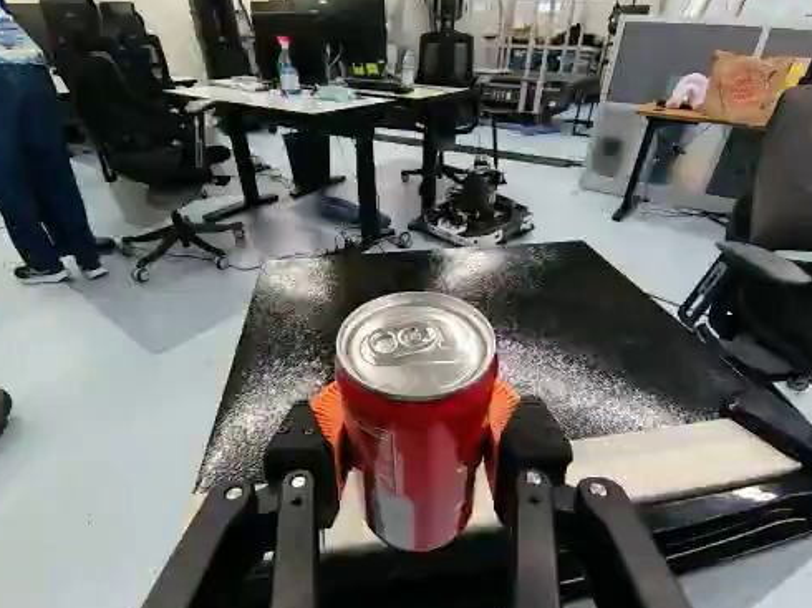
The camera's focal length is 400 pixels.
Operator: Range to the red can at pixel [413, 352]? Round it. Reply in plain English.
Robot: Measured from the camera, the red can at pixel [413, 352] is 13 cm away.
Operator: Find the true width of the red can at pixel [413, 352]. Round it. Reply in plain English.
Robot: The true width of the red can at pixel [413, 352] is 5 cm.
